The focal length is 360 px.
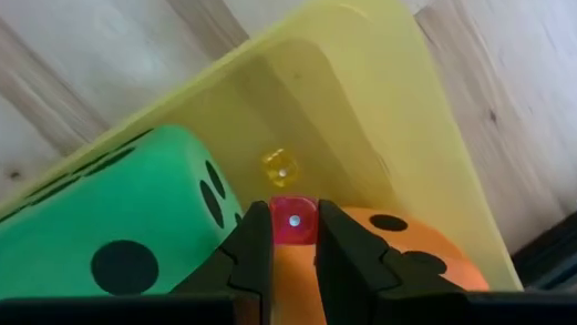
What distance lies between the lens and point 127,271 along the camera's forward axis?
3.79 inches

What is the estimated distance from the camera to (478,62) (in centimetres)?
18.1

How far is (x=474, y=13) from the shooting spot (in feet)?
0.57

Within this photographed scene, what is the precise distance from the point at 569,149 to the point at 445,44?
9.8 centimetres

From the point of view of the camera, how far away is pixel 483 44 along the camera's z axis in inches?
7.02

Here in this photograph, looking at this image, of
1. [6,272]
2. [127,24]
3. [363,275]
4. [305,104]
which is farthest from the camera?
[305,104]

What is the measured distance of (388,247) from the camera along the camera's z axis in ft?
0.26

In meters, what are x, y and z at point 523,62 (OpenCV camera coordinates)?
(0.116, -0.049, 0.185)

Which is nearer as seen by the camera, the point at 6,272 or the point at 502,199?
the point at 6,272

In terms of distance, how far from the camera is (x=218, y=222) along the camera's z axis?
0.11m

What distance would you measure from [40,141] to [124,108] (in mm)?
41

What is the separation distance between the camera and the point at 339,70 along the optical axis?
0.556 feet

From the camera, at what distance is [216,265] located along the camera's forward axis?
6.7cm

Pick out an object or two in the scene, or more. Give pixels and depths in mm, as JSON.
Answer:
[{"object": "orange-red die", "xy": [360, 260], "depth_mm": 73}, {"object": "green die", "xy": [80, 240], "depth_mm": 96}, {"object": "small yellow die", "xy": [281, 168], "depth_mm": 179}, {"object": "small red die", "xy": [294, 221], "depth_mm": 105}]

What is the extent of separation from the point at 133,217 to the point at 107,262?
0.53 inches

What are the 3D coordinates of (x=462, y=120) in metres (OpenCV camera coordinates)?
(0.088, -0.021, 0.188)

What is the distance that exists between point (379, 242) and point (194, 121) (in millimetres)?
110
